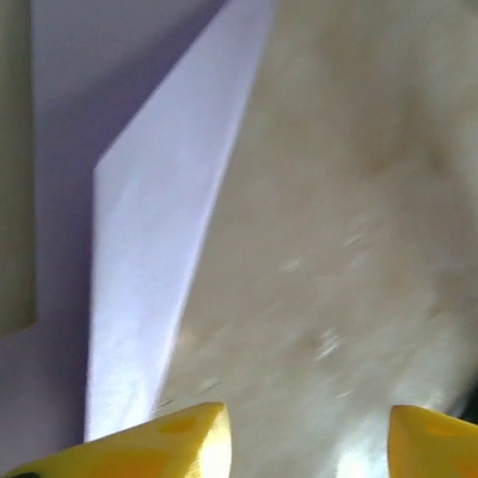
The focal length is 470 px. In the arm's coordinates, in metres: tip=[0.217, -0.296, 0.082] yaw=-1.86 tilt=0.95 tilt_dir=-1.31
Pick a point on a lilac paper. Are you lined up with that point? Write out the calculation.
Lilac paper: at (117, 30)
Where the gripper would land if lowered vertically: (134, 371)
Gap right in the image ≈ -0.006 m
Gap up in the image ≈ 0.096 m
Image right, in the arm's axes = (cos(yaw), sin(yaw)) = (cos(-1.86), sin(-1.86)) = (-0.285, -0.958)
Image up, in the arm's axes = (-sin(yaw), cos(yaw)) = (0.958, -0.285)
Move = gap right × image right + gap up × image up = -0.006 × (-0.285, -0.958) + 0.096 × (0.958, -0.285) = (0.094, -0.022) m
Target = tip + move = (0.217, -0.296) + (0.094, -0.022) = (0.311, -0.318) m
Distance to move = √(0.094² + (-0.022)²) = 0.097 m
Lined up (within 0.02 m)? 0.097 ≥ 0.02, so no
